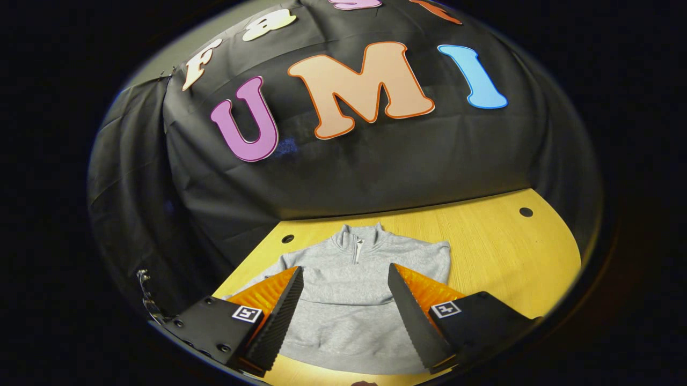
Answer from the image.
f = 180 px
**Question:** Which is more close to camera, the surface at 405,190 or the surface at 392,118? Reply in plain English.
**Answer:** The surface at 392,118 is nearer.

**Question:** what is distance of the short zip collar seen at 347,241 to the camera
I need it in m. Reply in plain English.
**Answer:** Its depth is about 0.518 m.

**Question:** Which is closest to the camera between the surface at 455,272 and the surface at 477,215? Reply in plain English.
**Answer:** The surface at 455,272 is in front.

